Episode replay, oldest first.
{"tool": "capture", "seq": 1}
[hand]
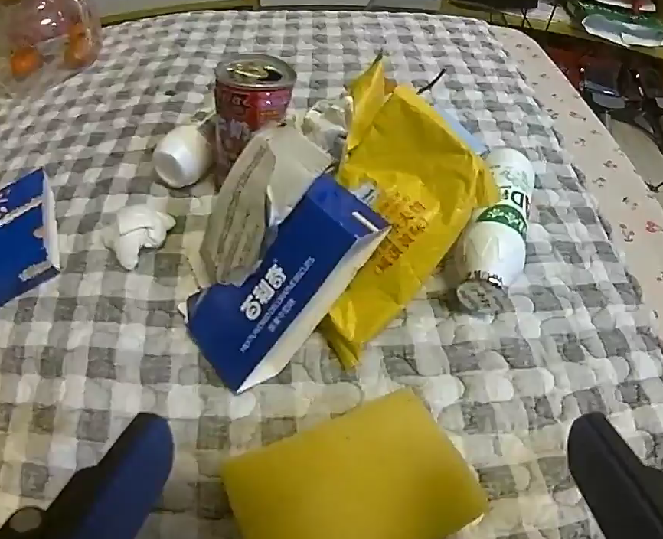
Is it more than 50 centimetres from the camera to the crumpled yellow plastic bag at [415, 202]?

no

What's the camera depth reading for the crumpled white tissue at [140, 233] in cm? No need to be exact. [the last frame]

Maybe 25 centimetres.

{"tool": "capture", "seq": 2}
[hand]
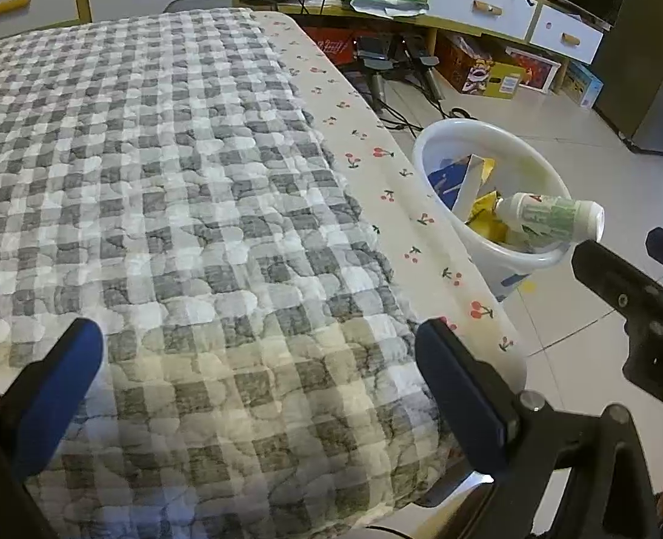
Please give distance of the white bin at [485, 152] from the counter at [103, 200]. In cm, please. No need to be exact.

Somewhere around 39 centimetres.

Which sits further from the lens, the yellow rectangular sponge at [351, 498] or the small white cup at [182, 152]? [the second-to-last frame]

the small white cup

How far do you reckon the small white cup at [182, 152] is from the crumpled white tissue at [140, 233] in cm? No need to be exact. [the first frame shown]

~6 centimetres

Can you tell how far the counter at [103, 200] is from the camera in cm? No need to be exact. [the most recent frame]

It's about 21 centimetres away.

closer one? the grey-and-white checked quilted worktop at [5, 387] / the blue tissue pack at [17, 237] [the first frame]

The grey-and-white checked quilted worktop is in front.

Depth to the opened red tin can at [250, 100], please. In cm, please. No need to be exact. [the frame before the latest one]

Somewhere near 24 centimetres.

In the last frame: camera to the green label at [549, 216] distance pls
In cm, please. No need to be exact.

Its depth is about 29 centimetres.

